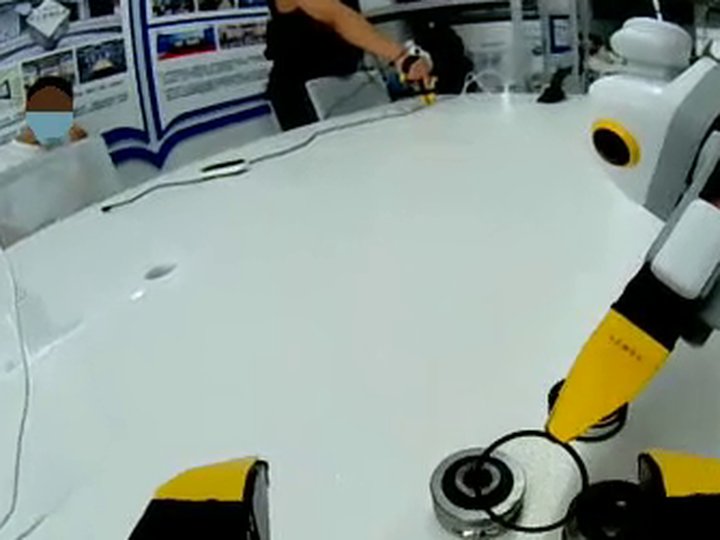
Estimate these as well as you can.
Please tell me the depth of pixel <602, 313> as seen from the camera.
295 mm

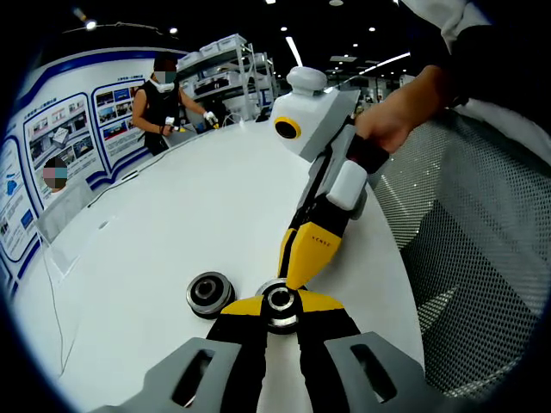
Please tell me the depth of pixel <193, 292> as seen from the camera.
130 mm

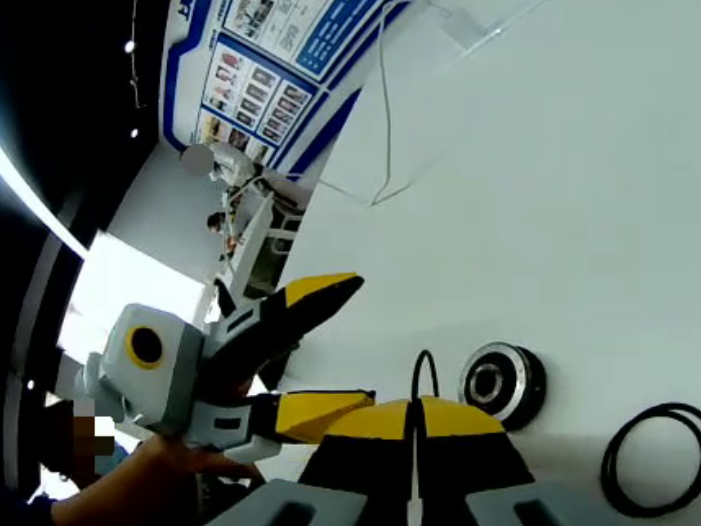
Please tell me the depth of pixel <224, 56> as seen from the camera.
2534 mm

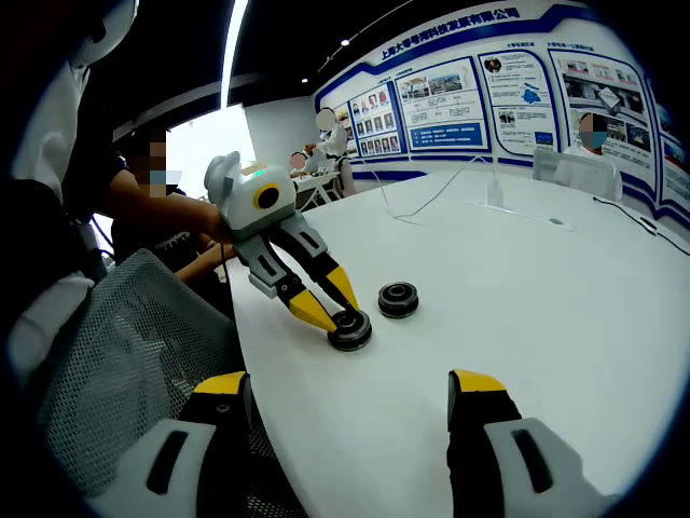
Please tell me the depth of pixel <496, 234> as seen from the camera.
341 mm

